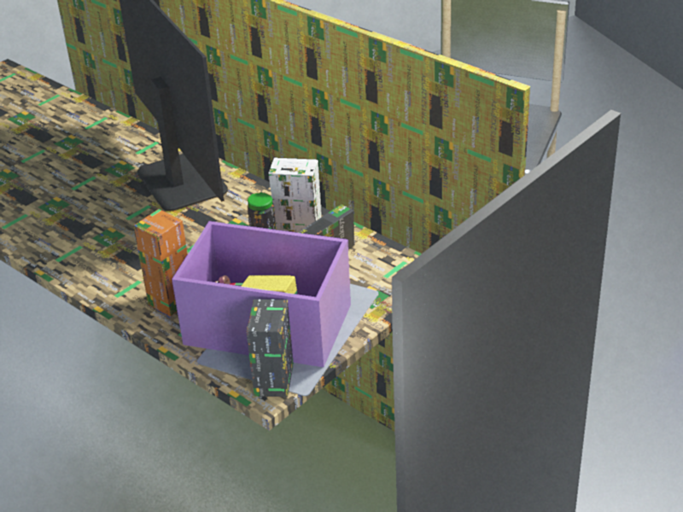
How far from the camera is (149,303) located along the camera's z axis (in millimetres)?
2497

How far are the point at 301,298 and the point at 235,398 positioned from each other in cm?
23.7

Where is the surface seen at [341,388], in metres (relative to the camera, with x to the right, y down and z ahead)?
(-0.001, 0.397, 3.507)

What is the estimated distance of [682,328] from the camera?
12.243 feet

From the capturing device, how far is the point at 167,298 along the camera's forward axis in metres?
2.440

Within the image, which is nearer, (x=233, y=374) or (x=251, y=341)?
(x=251, y=341)

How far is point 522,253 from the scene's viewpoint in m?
1.977

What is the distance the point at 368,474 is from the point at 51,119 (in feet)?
4.299

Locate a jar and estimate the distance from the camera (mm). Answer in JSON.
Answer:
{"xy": [261, 211], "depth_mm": 2597}

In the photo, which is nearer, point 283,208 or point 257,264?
point 257,264

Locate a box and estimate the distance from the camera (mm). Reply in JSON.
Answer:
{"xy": [160, 258], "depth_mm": 2377}

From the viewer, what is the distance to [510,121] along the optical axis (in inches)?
99.51

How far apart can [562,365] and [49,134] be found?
153.9 centimetres

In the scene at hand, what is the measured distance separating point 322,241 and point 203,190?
0.553 metres

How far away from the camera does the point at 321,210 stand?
9.051 ft

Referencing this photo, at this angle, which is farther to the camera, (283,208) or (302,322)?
(283,208)

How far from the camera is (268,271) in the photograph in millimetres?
2469

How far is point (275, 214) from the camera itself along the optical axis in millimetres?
2659

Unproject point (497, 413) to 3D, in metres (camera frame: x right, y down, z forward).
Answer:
(0.286, 0.289, 2.151)
